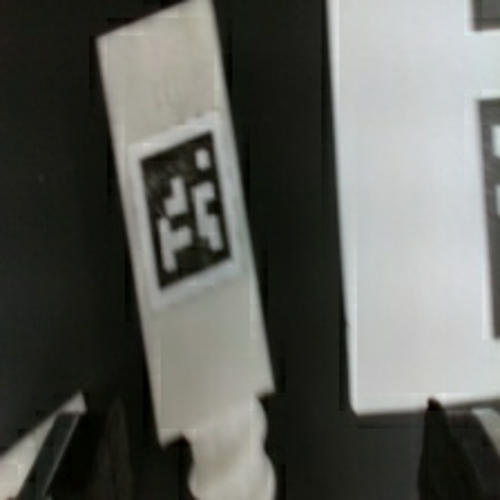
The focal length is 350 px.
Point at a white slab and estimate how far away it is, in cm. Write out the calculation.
Location: (206, 353)
Edge pixels: (128, 228), (243, 210)
Apparent span = √((243 - 128)² + (228 - 210)²) = 116 px
Real span ≈ 3.0 cm
Depth = focal length · real span / apparent span = 350 · 3.0 / 116 = 9.1 cm
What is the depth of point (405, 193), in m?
0.12
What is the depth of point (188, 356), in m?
0.09
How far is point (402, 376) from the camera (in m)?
0.12
